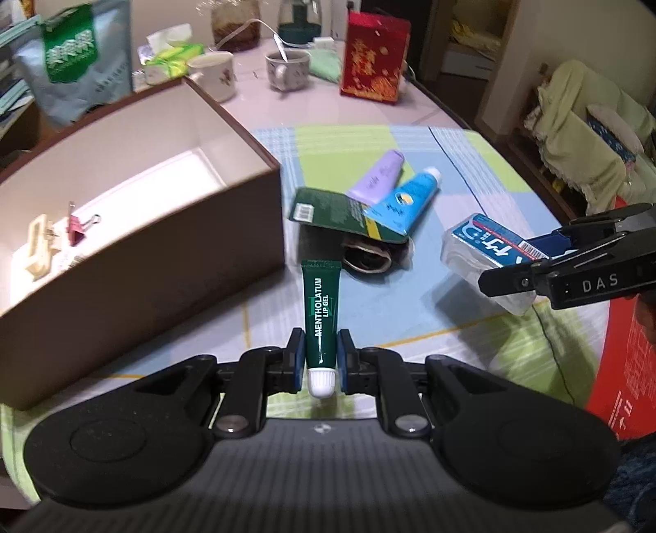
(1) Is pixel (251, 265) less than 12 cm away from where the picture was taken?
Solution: no
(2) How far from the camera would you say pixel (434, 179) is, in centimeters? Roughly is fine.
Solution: 34 cm
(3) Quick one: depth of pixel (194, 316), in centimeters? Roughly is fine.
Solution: 26 cm
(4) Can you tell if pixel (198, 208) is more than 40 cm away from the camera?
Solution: no
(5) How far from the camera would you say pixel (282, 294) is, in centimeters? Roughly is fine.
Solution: 27 cm
